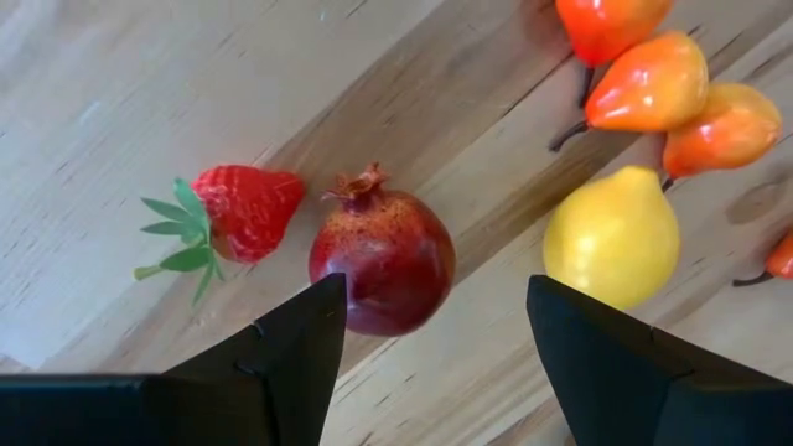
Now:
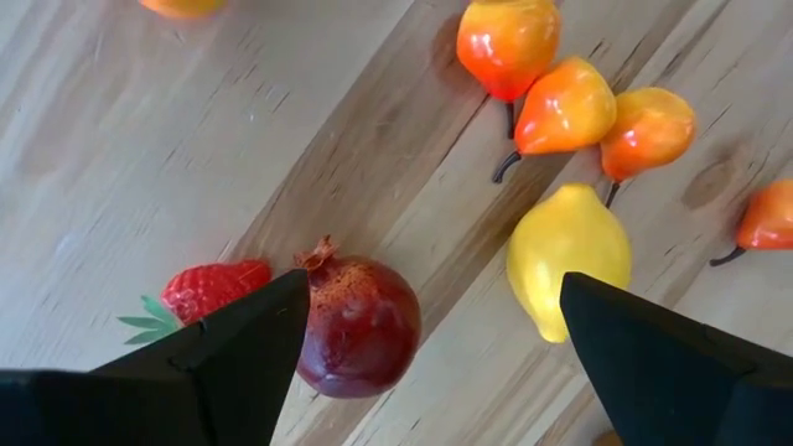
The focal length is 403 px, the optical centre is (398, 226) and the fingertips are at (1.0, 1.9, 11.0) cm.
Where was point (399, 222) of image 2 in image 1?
[446, 168]
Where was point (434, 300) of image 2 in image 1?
[462, 256]
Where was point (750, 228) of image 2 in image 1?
[784, 255]
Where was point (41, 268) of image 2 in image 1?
[61, 133]
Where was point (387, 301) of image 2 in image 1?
[431, 241]
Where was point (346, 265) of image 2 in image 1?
[392, 197]
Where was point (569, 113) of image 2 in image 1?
[656, 89]
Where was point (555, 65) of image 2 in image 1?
[657, 33]
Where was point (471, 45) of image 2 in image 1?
out of view
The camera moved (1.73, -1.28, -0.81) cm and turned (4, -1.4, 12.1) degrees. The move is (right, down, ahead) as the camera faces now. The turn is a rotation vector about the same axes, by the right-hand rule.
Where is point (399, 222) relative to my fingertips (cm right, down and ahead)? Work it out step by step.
Same point in image 1: (446, 168)
Lens distortion: small
Without the rotation = (446, 168) rotated by (-4, 1.4, -12.1) degrees = (445, 186)
Parallax in x = 445 - 399 = 46 px
Pixels from centre = 445 - 398 = 47 px
Depth = (focal length × move right - pixels from centre × move ahead) / parallax = (403 × 1.73 - 47 × (-0.81)) / 46 = (697.19 - (-38.07)) / 46 = 735.26 / 46 = 16.0 cm
Right of the camera = (x - centre x) × depth / focal length = (399 - 398) × 16.0 / 403 = 0.0 cm
Down from the camera = (y - centre y) × depth / focal length = (222 - 226) × 16.0 / 403 = -0.2 cm
From the fingertips = (right, down, depth) - fingertips = (0.0, -0.2, 16.0) - (1.0, 1.9, 11.0) = (-1.0, -2.1, 5.0) cm
Would closing now pinch that exact spot? no
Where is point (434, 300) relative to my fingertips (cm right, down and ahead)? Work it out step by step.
Same point in image 1: (462, 256)
Lens distortion: small
Without the rotation = (462, 256) rotated by (-4, 1.4, -12.1) degrees = (480, 269)
Parallax in x = 480 - 434 = 46 px
Pixels from centre = 480 - 398 = 82 px
Depth = (focal length × move right - pixels from centre × move ahead) / parallax = (403 × 1.73 - 82 × (-0.81)) / 46 = (697.19 - (-66.42)) / 46 = 763.61 / 46 = 16.6 cm
Right of the camera = (x - centre x) × depth / focal length = (434 - 398) × 16.6 / 403 = 1.5 cm
Down from the camera = (y - centre y) × depth / focal length = (300 - 226) × 16.6 / 403 = 3.0 cm
From the fingertips = (right, down, depth) - fingertips = (1.5, 3.0, 16.6) - (1.0, 1.9, 11.0) = (0.5, 1.1, 5.6) cm
Would closing now pinch that exact spot? no
